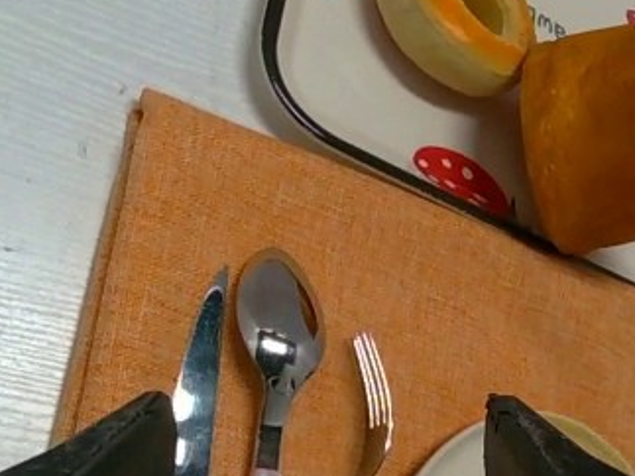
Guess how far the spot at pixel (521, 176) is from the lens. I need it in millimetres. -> 450 mm
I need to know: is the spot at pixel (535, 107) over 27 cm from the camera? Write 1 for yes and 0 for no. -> 1
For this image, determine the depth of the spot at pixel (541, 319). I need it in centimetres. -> 40.8 cm
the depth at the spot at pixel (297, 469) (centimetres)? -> 31.6 cm
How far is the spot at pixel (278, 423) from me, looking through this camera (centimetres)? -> 31.1 cm
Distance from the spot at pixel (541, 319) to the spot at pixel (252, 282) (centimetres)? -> 17.0 cm
